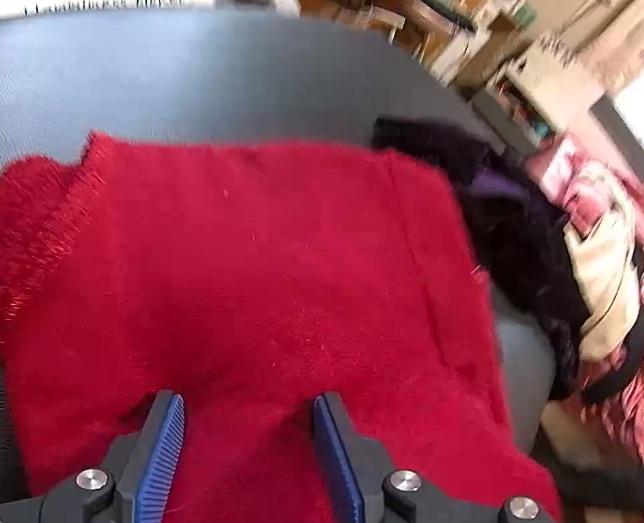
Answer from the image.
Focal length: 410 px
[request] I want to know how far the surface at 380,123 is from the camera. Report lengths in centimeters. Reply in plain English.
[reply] Along the camera's viewing axis, the surface at 380,123 is 43.9 centimeters out.
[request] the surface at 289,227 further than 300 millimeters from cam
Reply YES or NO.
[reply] NO.
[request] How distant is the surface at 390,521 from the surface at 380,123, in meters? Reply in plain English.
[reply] A straight line from the surface at 380,123 to the surface at 390,521 would be 0.428 meters long.
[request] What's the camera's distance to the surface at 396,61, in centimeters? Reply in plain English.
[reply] The surface at 396,61 has a depth from the camera of 63.8 centimeters.
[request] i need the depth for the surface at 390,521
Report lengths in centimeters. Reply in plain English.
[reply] From the lens, the surface at 390,521 is about 6.8 centimeters away.
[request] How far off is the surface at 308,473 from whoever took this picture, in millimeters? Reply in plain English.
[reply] The distance between the lens and the surface at 308,473 is 106 millimeters.
